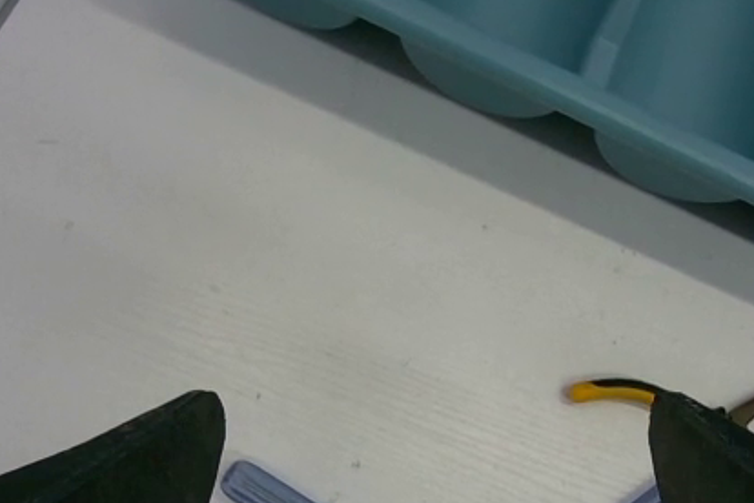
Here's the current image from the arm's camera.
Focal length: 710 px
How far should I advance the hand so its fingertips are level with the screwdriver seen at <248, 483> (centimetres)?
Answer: About 7.6 cm
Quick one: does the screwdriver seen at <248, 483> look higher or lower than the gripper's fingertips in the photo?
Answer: Lower
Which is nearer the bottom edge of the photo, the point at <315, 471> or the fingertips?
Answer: The point at <315, 471>
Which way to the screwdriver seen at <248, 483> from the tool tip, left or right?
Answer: Left
